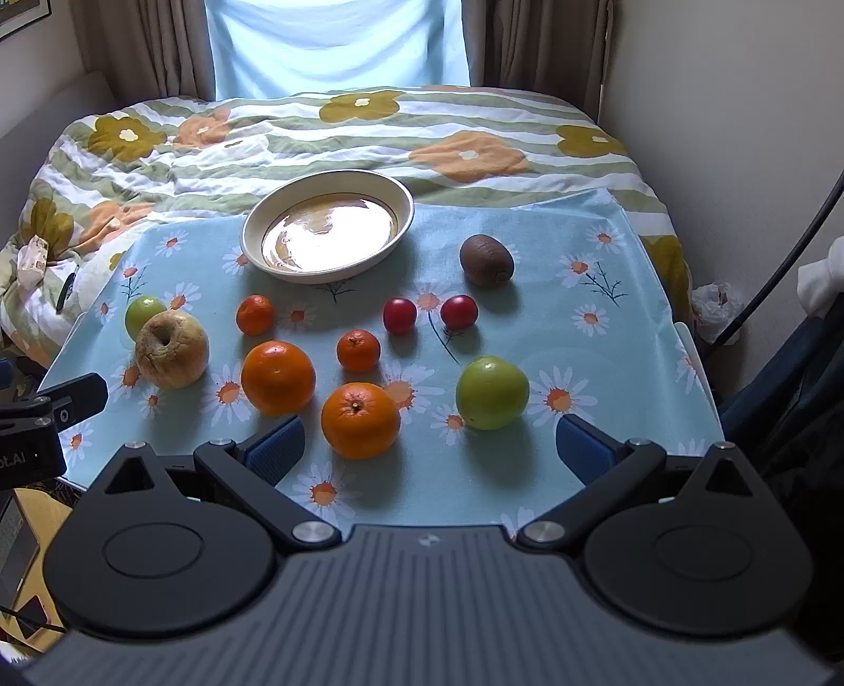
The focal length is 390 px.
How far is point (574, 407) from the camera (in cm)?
30.6
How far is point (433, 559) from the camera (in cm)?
5.1
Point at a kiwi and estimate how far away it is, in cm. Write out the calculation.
Location: (486, 260)
Opposite edges: (464, 272), (508, 250)
Size in the image = sqrt((508 - 464)^2 + (272 - 250)^2) = 49 px
True size ≈ 4.8 cm
Depth = focal length * true size / size in the image = 390 * 4.8 / 49 = 38.2 cm
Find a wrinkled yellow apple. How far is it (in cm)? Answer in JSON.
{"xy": [172, 356], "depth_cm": 27.8}
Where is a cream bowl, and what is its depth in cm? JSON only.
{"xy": [406, 209], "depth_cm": 42.9}
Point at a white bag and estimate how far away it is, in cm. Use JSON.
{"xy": [717, 312], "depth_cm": 70.1}
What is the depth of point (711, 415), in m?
0.25
